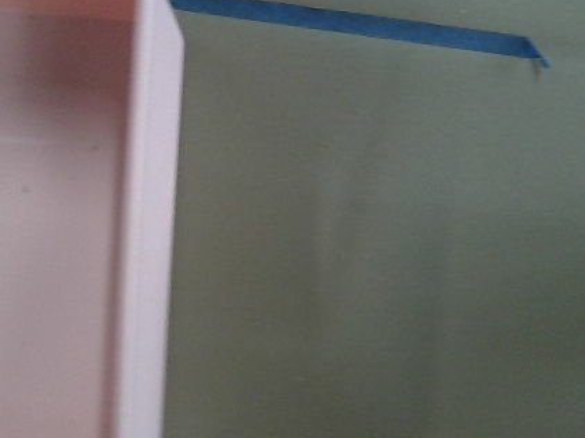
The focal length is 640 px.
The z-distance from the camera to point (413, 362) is 0.317 metres.
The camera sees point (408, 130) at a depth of 0.310 metres.
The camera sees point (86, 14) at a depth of 0.304 metres.
